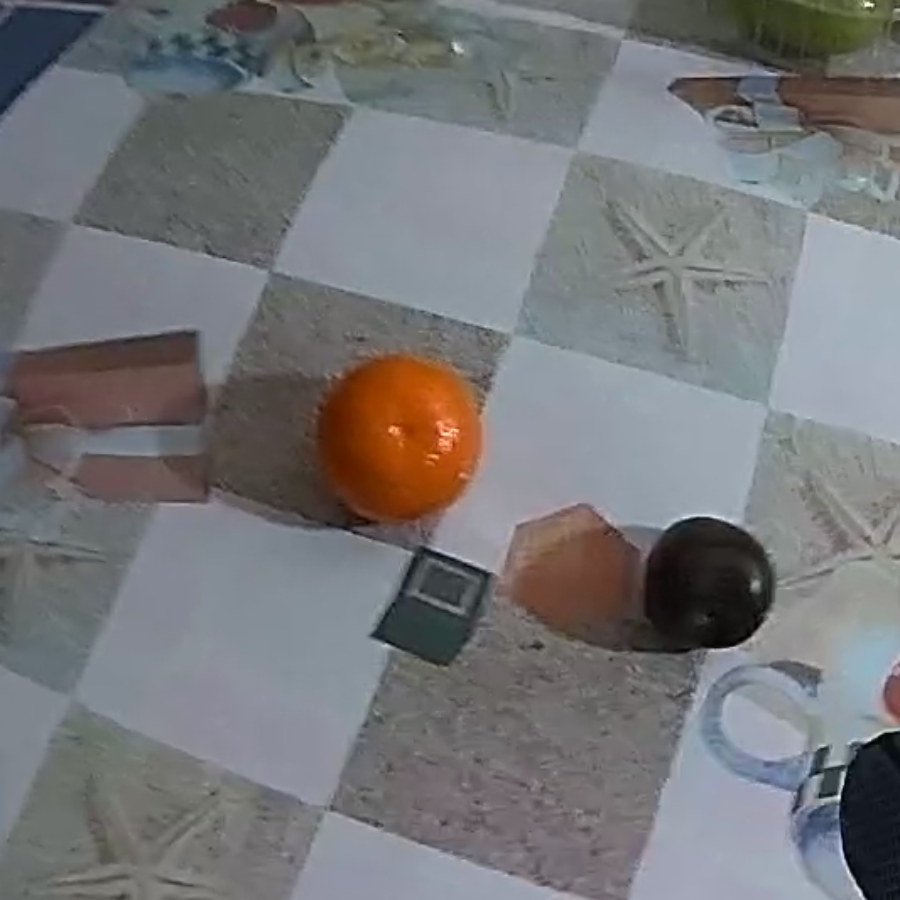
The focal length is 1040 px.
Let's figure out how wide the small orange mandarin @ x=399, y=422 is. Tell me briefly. The small orange mandarin @ x=399, y=422: about 3.5 cm.
